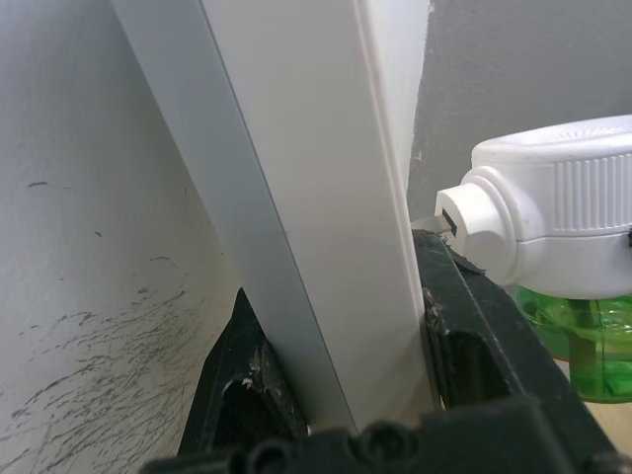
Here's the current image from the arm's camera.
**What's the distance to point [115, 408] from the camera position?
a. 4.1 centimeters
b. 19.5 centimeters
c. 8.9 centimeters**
c

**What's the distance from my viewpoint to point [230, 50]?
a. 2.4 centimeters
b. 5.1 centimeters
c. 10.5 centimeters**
b

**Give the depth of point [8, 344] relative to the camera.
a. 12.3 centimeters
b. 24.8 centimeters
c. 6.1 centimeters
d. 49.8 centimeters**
c

